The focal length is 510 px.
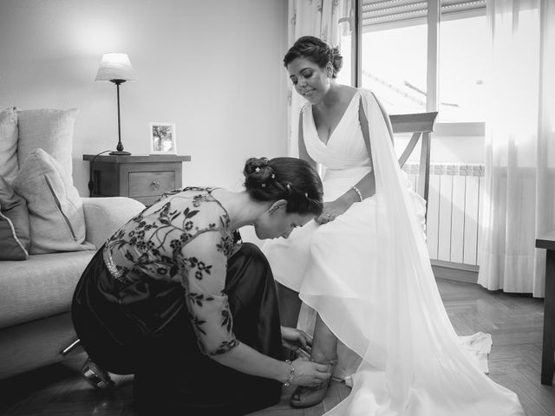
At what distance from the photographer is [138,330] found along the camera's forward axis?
1.55 metres

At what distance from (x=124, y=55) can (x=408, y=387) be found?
8.12ft

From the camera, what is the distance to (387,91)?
3873 mm

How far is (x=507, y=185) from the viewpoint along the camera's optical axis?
3037 millimetres

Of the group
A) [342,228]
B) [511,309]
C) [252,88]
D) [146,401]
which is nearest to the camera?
[146,401]

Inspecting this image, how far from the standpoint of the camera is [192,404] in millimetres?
1567

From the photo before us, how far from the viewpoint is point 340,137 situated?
2270mm

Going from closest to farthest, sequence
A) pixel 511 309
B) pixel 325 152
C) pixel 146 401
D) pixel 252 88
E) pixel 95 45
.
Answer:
pixel 146 401 < pixel 325 152 < pixel 511 309 < pixel 95 45 < pixel 252 88

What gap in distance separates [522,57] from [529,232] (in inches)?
39.9

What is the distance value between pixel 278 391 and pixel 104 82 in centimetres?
248

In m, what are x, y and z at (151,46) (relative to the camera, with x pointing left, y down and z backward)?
(0.89, -1.14, -3.62)

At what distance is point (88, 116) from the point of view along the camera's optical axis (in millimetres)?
3330

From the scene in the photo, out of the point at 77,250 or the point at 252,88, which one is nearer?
the point at 77,250

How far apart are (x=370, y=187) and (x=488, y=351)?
0.84m

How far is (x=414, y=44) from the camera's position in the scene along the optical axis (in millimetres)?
3711

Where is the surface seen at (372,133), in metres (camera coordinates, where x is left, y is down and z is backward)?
(-0.41, -0.32, -2.21)

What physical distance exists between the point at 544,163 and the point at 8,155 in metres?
2.77

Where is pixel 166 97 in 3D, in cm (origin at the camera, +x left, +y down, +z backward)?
(81, -80, -373)

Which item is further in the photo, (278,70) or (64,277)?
(278,70)

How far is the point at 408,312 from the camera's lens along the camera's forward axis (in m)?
1.79

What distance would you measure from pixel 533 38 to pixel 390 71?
112 centimetres

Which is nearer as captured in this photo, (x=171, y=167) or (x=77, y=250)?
(x=77, y=250)

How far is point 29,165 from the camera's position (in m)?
2.07
